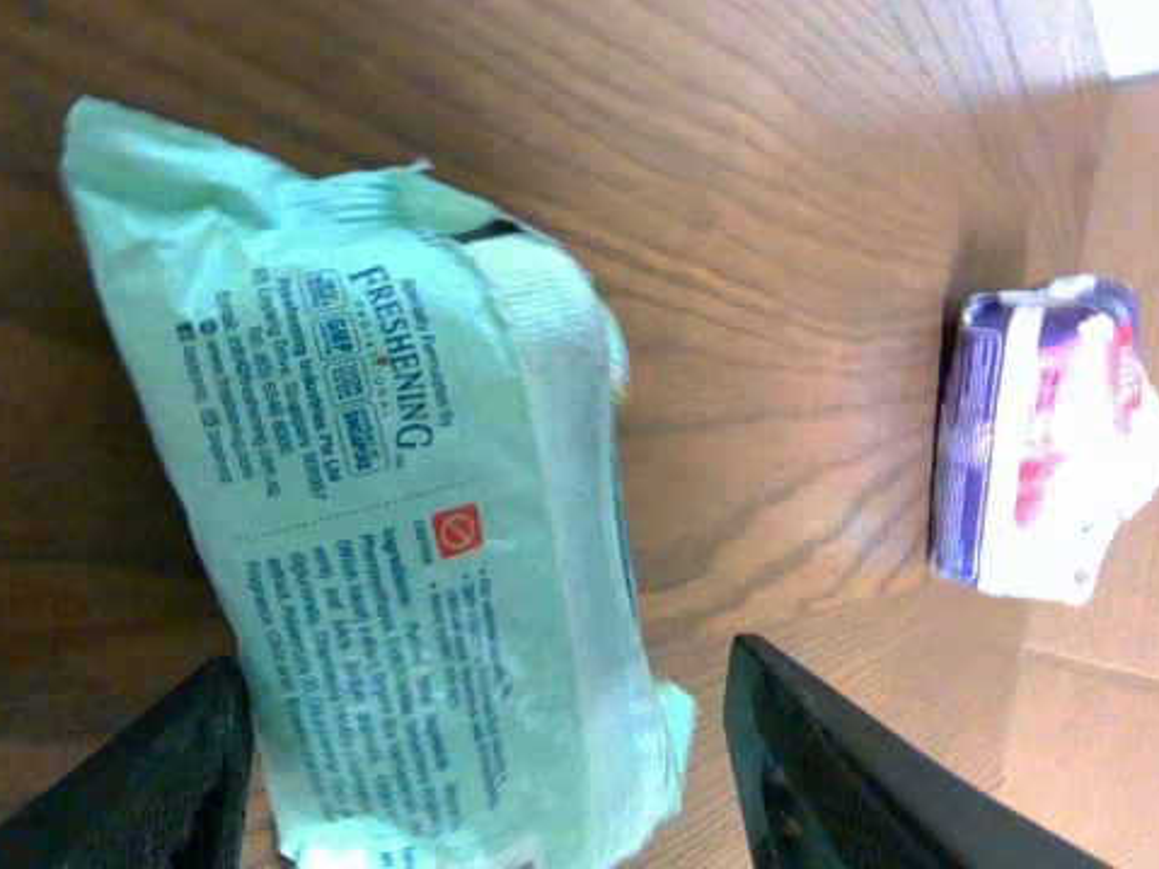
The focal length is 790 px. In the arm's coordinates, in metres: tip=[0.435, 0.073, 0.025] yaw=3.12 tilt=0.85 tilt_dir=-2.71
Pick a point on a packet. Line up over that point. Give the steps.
Packet: pixel (1063, 446)
Where the gripper would land: (312, 647)
Offset right in the picture ≈ 0.315 m
Offset up in the picture ≈ 0.010 m
Picture right, in the arm's axes = (cos(yaw), sin(yaw)) = (cos(3.12), sin(3.12)) = (-1.000, 0.022)
Picture up, in the arm's axes = (-sin(yaw), cos(yaw)) = (-0.022, -1.000)
Move = offset right × picture right + offset up × picture up = 0.315 × (-1.000, 0.022) + 0.010 × (-0.022, -1.000) = (-0.315, -0.003) m
Target = tip + move = (0.435, 0.073) + (-0.315, -0.003) = (0.120, 0.070) m
Distance to move = √((-0.315)² + (-0.003)²) = 0.315 m
Already lined up (within 0.02 m)? 0.315 ≥ 0.02, so no
